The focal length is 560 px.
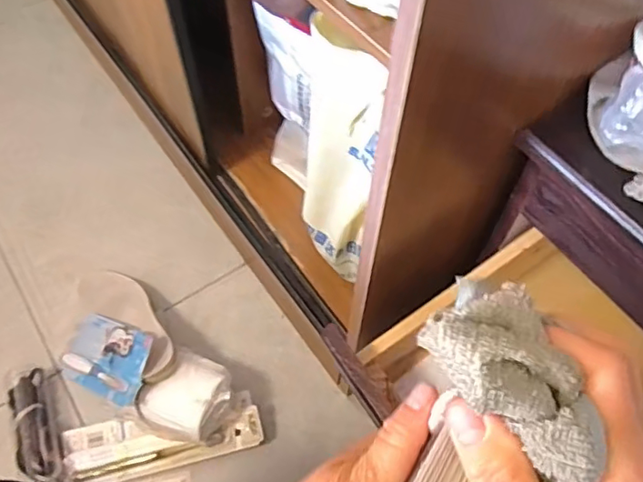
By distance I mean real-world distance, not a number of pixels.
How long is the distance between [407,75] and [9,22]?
117.9 centimetres

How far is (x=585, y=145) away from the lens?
0.402 metres

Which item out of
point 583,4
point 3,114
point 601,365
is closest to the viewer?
point 601,365

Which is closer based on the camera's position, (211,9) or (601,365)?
(601,365)

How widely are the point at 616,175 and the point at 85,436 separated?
0.654m

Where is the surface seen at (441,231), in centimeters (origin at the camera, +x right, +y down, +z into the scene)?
(11.0, -0.9, 51.3)

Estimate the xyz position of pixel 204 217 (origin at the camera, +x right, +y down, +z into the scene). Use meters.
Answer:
(-0.185, -0.037, 0.877)

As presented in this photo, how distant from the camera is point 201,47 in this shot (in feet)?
2.100

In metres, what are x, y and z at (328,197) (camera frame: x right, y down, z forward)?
(0.008, -0.048, 0.624)

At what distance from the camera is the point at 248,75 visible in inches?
29.55

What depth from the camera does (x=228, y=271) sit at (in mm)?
825

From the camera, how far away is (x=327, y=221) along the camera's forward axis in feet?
2.080

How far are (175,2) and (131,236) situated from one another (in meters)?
0.396

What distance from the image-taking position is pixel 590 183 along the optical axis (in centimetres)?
39.4

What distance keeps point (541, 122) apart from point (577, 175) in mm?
48

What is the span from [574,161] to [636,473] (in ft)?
0.873

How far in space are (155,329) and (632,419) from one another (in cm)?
62.2

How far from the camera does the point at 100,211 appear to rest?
86.7 centimetres

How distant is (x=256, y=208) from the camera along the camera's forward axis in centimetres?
77.0

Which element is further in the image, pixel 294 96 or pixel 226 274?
pixel 226 274

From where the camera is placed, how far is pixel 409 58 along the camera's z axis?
0.879 feet

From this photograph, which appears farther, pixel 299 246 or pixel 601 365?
pixel 299 246

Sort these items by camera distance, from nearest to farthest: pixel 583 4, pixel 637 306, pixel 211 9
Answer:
1. pixel 583 4
2. pixel 637 306
3. pixel 211 9
